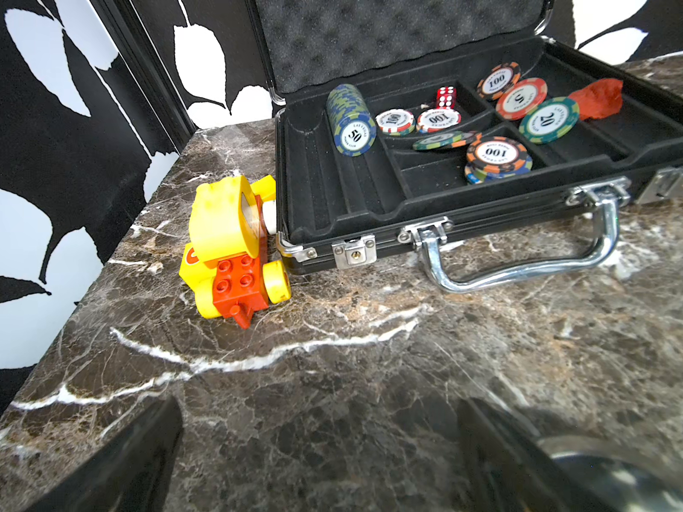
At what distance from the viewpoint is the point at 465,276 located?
0.197m

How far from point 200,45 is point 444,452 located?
458 millimetres

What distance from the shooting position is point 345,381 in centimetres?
16.5

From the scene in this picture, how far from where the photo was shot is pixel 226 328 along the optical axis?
0.642 ft

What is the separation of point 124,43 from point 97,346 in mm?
344

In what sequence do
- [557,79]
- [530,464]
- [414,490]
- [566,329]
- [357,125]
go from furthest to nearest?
[557,79] > [357,125] > [566,329] > [414,490] > [530,464]

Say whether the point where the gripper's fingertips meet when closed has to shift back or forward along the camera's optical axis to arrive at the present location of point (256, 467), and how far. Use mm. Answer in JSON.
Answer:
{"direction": "forward", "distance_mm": 49}

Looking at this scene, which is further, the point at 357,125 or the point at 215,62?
the point at 215,62

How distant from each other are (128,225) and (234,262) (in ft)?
0.778

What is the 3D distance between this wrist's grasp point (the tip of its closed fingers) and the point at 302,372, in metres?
0.079

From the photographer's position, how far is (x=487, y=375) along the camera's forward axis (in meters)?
0.159

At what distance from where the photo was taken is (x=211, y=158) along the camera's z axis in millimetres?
343

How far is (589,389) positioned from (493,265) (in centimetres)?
7.6

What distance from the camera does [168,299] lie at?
0.218 m

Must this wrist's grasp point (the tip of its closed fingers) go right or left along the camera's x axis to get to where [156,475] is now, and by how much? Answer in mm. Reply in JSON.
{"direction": "left", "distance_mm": 45}

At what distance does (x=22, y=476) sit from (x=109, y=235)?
227 millimetres

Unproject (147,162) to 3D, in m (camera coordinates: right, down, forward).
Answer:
(-0.265, -0.119, 0.367)

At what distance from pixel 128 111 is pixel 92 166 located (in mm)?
91

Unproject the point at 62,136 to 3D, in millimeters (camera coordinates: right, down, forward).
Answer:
(-281, -113, 262)

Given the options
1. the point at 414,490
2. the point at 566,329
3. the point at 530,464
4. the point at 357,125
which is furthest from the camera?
the point at 357,125

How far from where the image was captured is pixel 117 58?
1.061 ft

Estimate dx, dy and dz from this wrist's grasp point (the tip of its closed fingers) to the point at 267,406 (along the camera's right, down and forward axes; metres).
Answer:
(-0.035, 0.032, 0.066)

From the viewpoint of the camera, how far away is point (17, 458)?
0.523 ft

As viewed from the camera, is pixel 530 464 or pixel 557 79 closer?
pixel 530 464

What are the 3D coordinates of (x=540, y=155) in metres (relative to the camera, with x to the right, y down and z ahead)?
(0.143, -0.069, 0.221)

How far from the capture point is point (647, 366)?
0.506 ft

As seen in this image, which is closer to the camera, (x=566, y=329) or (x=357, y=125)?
(x=566, y=329)
